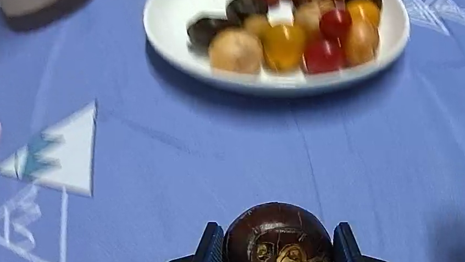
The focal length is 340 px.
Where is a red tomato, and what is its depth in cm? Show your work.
Position in the image: (321, 55)
Edge pixels: (303, 58), (342, 52)
Size in the image = √((342 - 303)² + (58 - 52)²) = 39 px
Actual size ≈ 3.2 cm
Distance from the camera = focal length × actual size / size in the image = 340 × 3.2 / 39 = 27.9 cm
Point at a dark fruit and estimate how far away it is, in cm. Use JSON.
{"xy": [276, 249], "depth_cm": 10.7}
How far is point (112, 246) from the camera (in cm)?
19.8
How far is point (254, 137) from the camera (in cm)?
25.1
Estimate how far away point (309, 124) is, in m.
0.260
